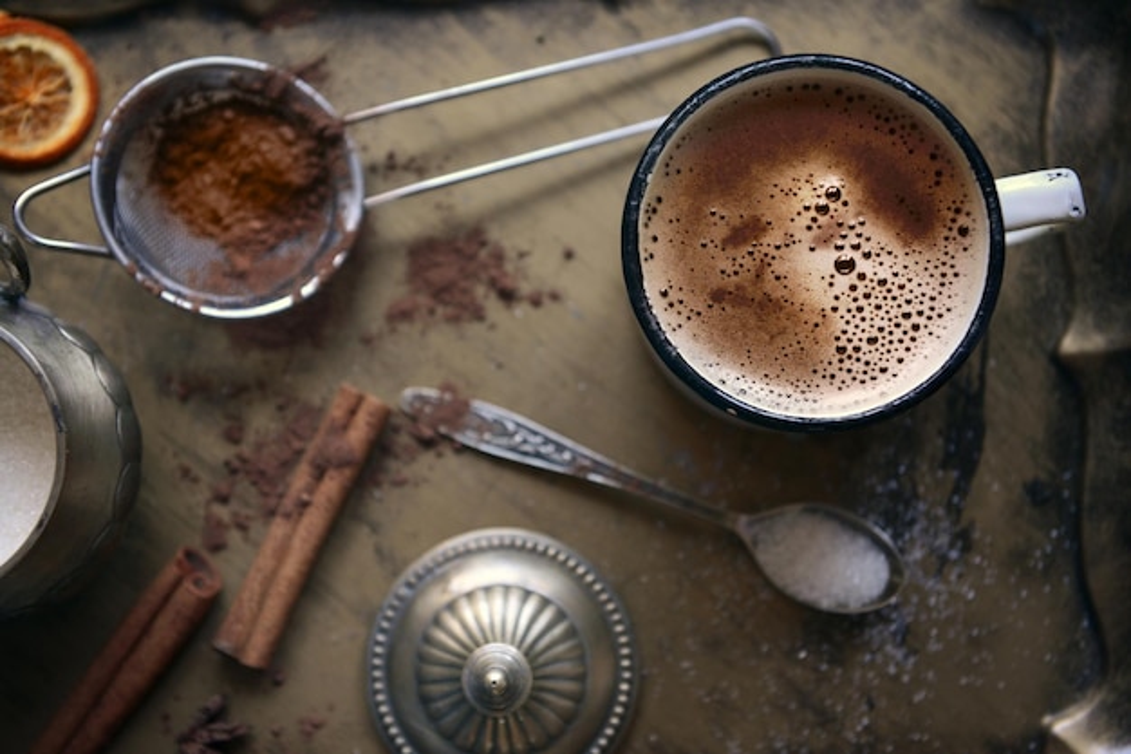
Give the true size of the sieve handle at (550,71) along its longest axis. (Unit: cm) 10.9 cm
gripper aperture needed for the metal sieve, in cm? 5.9 cm
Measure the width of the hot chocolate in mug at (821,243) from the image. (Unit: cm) 8.3 cm
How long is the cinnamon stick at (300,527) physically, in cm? 7.1 cm
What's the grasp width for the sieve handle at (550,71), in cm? 2.2 cm
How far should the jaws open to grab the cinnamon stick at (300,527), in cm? 1.3 cm
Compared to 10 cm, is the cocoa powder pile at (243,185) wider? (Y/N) N
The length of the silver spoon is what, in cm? 13.2 cm
